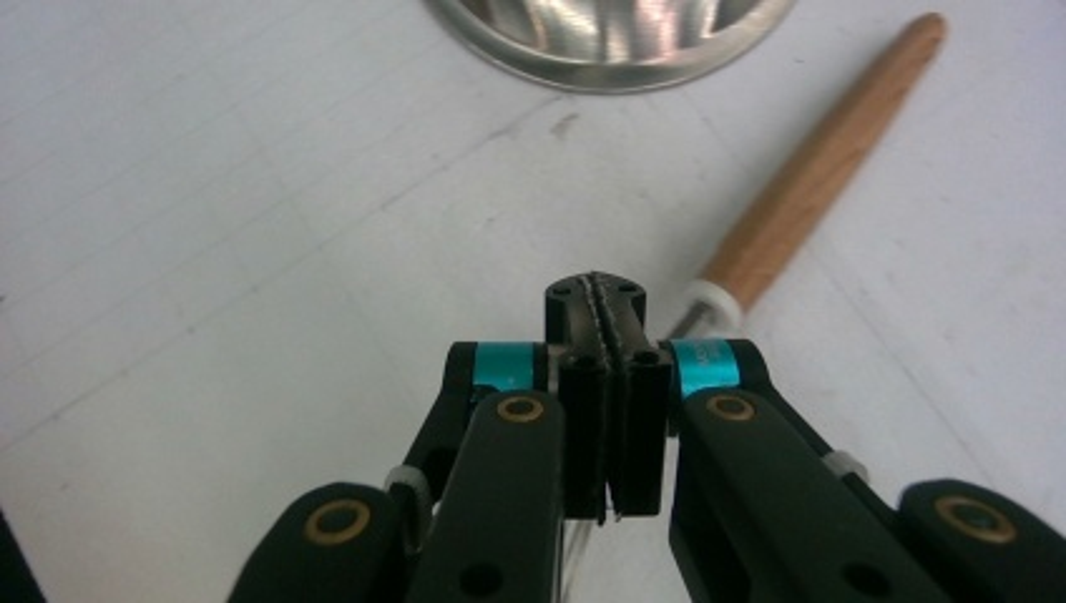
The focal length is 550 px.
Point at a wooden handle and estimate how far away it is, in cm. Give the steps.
Position in the image: (818, 177)
Opposite edges: (808, 136), (855, 174)
Size in the image = sqrt((855 - 808)^2 + (174 - 136)^2) = 60 px
Real size: about 1.8 cm
Distance = focal length * real size / size in the image = 550 * 1.8 / 60 = 16.5 cm
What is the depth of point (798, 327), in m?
0.166
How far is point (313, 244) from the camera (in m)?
0.174
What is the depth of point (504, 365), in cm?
8.1
